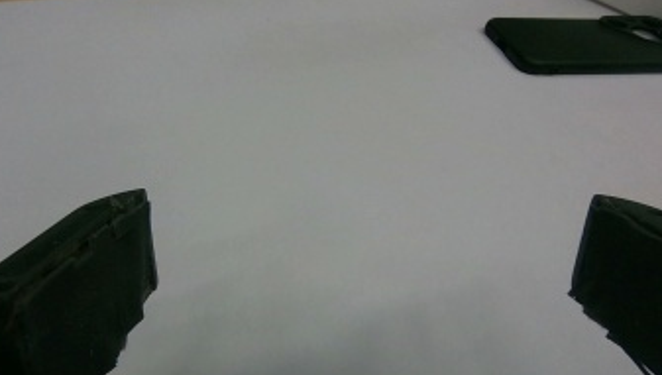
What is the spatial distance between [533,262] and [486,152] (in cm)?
7.5

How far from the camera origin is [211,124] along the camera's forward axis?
23.7 centimetres

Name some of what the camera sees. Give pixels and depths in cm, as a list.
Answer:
- black phone case [594,46]: 33.4 cm

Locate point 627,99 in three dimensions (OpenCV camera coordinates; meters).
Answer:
(0.207, -0.062, 0.299)

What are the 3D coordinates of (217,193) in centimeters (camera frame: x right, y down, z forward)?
(-5.4, 0.3, 20.1)

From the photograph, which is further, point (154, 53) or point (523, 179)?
point (154, 53)

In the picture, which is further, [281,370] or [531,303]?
[531,303]

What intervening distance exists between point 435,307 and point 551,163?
124mm

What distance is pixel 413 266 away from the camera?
182 mm

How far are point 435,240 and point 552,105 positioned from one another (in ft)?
0.516

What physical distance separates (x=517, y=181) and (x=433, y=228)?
63 millimetres

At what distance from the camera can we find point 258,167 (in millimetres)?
216

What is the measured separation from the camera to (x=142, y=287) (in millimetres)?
81

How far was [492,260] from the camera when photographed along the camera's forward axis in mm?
188

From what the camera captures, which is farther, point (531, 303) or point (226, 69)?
point (226, 69)

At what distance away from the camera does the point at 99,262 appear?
0.227ft

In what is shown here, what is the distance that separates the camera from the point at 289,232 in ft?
0.618

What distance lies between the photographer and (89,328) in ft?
0.220
